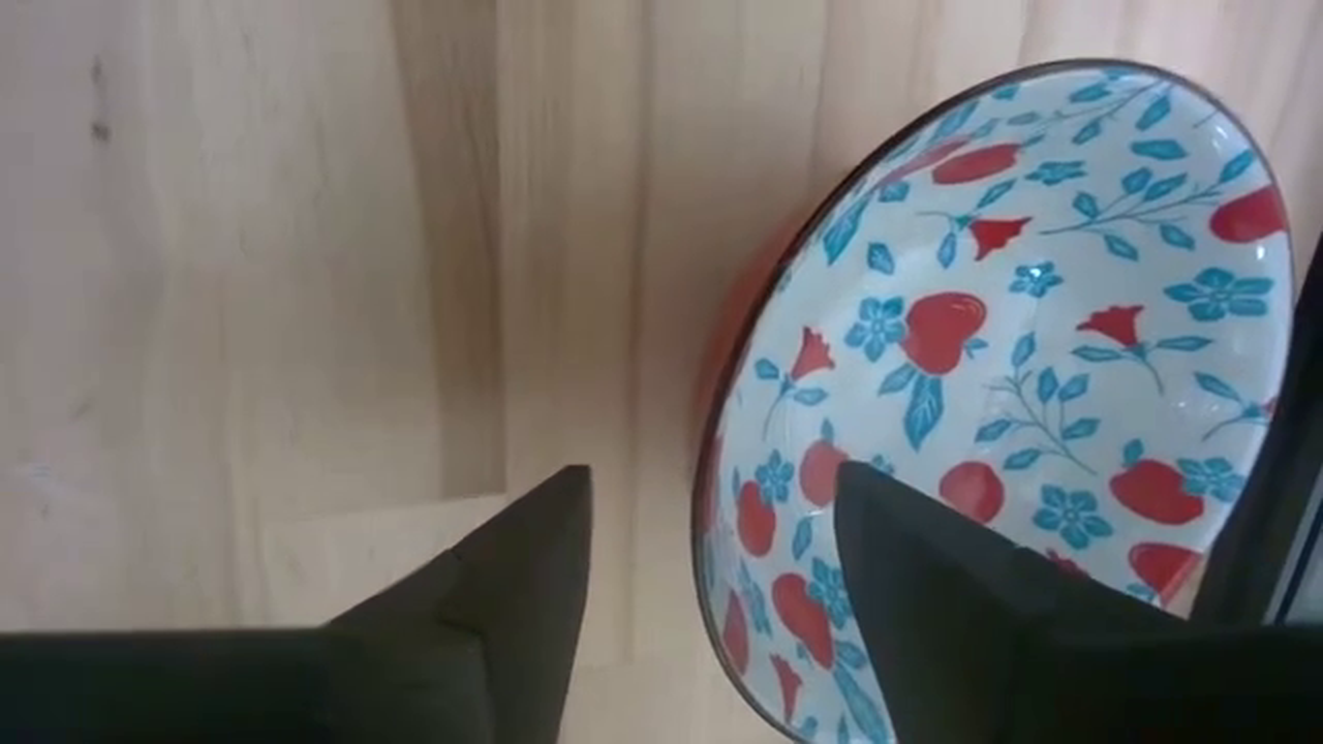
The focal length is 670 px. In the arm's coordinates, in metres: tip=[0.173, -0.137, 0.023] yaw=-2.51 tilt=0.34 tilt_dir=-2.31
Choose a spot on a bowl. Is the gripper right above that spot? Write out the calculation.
Bowl: at (1003, 333)
Where the gripper would land: (653, 419)
Error right in the image ≈ 0.078 m
Error up in the image ≈ 0.016 m
Image right, in the arm's axes = (cos(yaw), sin(yaw)) = (cos(-2.51), sin(-2.51)) = (-0.807, -0.590)
Image up, in the arm's axes = (-sin(yaw), cos(yaw)) = (0.590, -0.807)
Move = error right · image right + error up · image up = 0.078 · (-0.807, -0.590) + 0.016 · (0.590, -0.807) = (-0.054, -0.059) m
Target = tip + move = (0.173, -0.137) + (-0.054, -0.059) = (0.119, -0.196) m
Length of the move = √((-0.054)² + (-0.059)²) = 0.080 m
Lined up (within 0.02 m)? 0.080 ≥ 0.02, so no
